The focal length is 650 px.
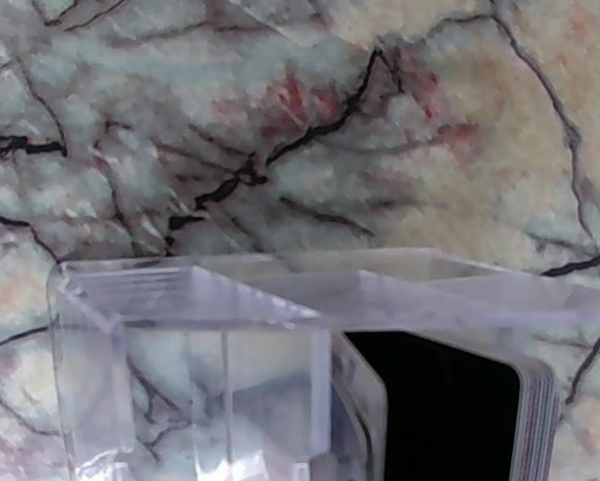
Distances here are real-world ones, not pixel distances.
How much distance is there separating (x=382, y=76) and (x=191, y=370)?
3.29 inches

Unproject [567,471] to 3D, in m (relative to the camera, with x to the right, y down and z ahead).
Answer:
(0.084, 0.072, 0.179)

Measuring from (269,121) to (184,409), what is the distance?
0.233 feet

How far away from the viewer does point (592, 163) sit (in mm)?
167

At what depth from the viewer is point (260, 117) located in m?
0.14

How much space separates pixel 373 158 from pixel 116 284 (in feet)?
0.22

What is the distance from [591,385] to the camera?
177mm

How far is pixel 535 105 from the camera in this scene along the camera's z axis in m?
0.16

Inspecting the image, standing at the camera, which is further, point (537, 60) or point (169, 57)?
point (537, 60)

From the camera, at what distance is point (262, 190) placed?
148mm

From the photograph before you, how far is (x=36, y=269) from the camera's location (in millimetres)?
138

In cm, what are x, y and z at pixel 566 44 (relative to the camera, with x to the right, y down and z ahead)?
(7.3, -5.5, 16.1)

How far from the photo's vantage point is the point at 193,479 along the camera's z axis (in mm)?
152

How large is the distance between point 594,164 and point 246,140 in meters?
0.10

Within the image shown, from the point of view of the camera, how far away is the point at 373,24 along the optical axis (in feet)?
0.49

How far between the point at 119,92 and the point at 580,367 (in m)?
0.15

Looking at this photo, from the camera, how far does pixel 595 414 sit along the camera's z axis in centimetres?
17.9

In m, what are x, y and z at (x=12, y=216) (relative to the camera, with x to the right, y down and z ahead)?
(-0.065, -0.006, 0.135)

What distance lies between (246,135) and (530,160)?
0.07 metres
